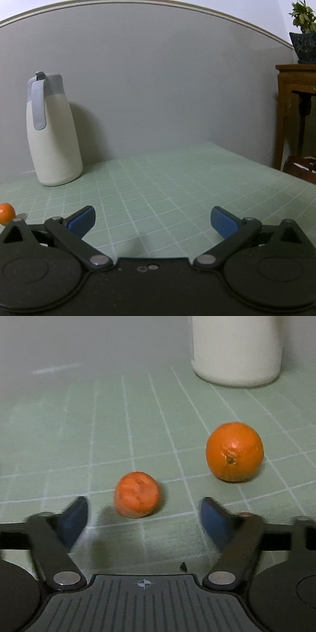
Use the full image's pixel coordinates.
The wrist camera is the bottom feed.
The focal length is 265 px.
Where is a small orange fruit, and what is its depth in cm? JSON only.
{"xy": [137, 494], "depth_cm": 16.6}
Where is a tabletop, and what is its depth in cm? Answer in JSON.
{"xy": [303, 494], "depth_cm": 16.6}
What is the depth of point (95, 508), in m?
0.18
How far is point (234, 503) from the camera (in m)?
0.17
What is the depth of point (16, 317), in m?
0.36
